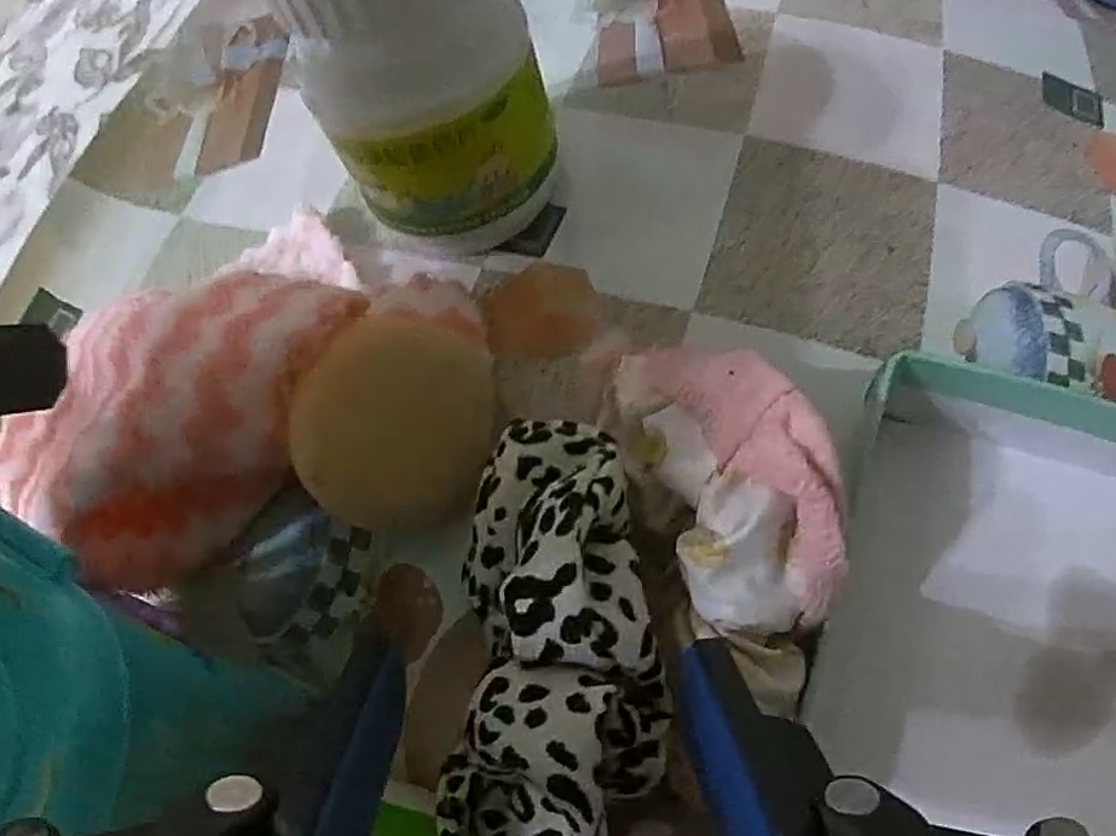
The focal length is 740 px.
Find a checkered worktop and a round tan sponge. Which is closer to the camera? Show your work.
Checkered worktop: pixel (837, 236), depth: about 18.8 cm
Round tan sponge: pixel (395, 417), depth: about 15.8 cm
Depths: 15.8 < 18.8
Closer: round tan sponge
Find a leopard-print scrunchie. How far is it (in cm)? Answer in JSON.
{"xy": [559, 646], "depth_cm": 11.7}
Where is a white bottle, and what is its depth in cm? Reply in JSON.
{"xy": [420, 54], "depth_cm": 14.0}
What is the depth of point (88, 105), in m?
0.29
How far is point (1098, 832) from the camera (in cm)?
12.0
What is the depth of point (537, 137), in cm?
18.0
